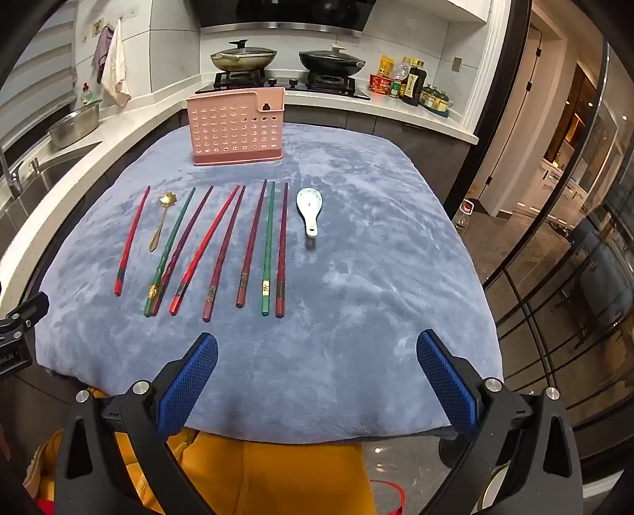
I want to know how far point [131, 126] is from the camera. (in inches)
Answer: approx. 19.4 in
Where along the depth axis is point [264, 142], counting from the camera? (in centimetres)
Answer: approx. 42.3 cm
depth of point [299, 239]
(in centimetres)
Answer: approx. 31.4 cm
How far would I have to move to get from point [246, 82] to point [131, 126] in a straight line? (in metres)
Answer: approx. 0.608 m
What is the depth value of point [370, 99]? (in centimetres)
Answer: approx. 89.5 cm
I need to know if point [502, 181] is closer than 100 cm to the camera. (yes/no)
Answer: no
